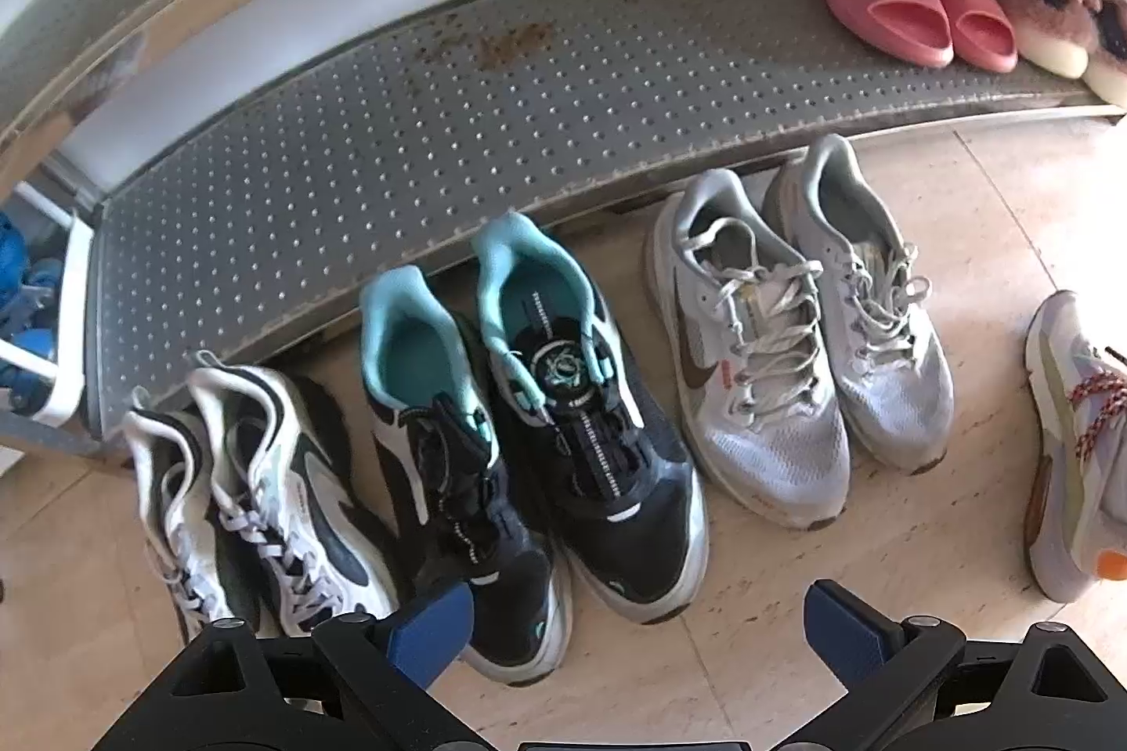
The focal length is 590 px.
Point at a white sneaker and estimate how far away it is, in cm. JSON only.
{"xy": [733, 294], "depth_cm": 34.9}
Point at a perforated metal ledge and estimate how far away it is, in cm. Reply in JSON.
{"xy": [558, 96], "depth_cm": 40.6}
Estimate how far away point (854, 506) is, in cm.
40.7
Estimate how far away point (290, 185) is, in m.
0.387
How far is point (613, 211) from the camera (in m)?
0.402
